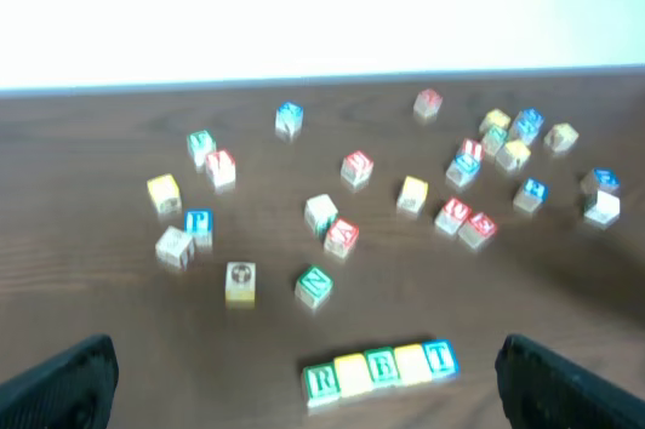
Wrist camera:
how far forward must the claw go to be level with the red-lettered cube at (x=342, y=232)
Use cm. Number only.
33.4
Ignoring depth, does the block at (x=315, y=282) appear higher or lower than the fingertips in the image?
Higher.
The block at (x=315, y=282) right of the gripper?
Yes.
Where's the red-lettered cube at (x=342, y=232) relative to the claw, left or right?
right
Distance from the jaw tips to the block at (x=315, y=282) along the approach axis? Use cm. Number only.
27.3
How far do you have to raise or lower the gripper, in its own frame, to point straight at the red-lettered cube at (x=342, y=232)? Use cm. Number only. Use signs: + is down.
14.4
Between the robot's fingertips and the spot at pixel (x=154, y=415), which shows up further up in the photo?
The robot's fingertips.
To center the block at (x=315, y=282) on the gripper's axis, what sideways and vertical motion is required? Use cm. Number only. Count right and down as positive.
(1.3, 17.2)
